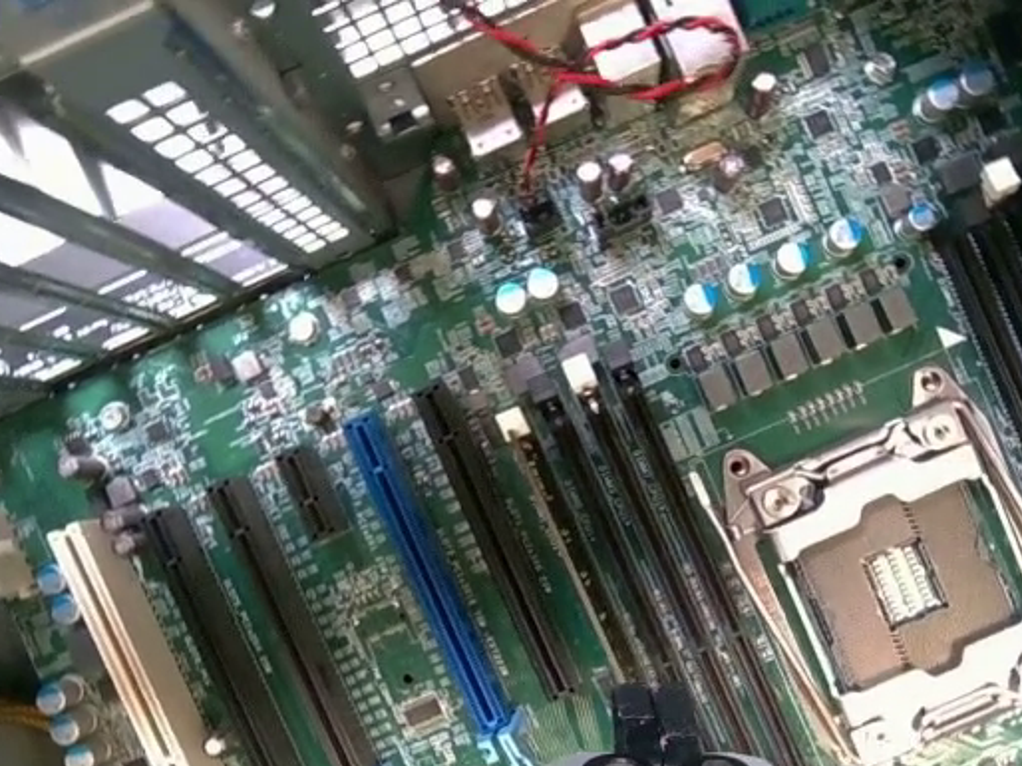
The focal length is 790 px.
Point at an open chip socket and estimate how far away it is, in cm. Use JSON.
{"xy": [909, 585], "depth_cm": 21.1}
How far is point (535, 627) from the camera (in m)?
0.204
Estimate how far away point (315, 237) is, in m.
0.192
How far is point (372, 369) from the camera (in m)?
0.214
